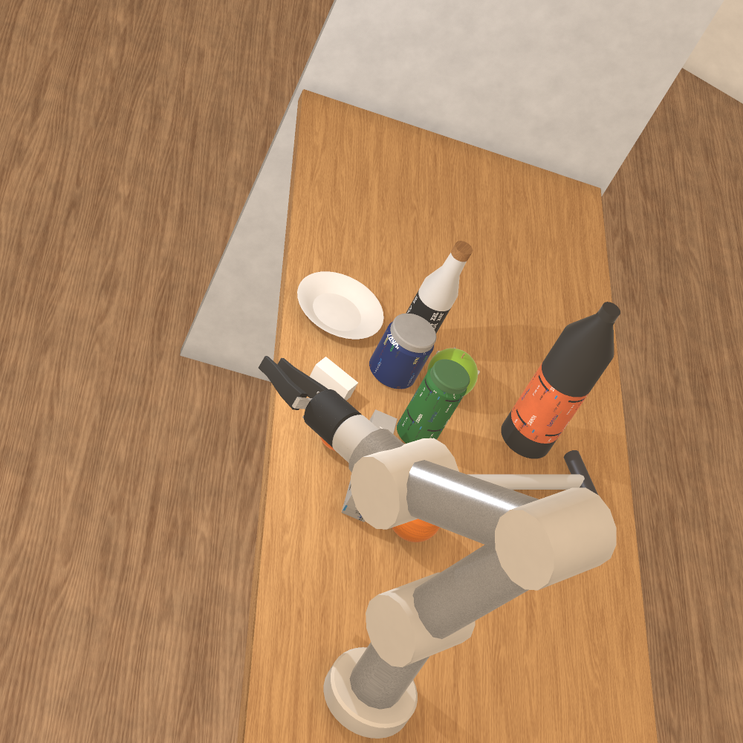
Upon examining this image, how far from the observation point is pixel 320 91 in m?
3.32

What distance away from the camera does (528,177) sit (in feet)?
11.13

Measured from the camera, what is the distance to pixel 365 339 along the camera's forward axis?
2.91m

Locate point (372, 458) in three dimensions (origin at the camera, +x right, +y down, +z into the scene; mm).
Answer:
(1, 111, 2237)

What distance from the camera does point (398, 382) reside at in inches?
111.61

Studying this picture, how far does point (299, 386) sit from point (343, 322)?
50.3cm

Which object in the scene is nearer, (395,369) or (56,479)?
(395,369)

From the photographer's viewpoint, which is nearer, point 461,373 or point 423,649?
point 423,649

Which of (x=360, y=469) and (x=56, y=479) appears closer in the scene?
(x=360, y=469)

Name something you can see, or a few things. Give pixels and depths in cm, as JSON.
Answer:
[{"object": "bottle", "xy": [561, 383], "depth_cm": 274.6}, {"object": "block", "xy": [333, 378], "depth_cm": 276.4}]

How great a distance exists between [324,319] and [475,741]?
0.79 m

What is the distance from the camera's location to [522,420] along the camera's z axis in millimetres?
2823

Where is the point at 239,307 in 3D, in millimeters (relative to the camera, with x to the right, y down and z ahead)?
(-277, -135, 3712)

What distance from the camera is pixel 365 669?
2338mm

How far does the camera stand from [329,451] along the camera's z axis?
106.49 inches

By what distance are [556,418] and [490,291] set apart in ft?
1.29

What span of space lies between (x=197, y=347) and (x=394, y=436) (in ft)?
5.11

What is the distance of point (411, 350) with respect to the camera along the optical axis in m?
2.79
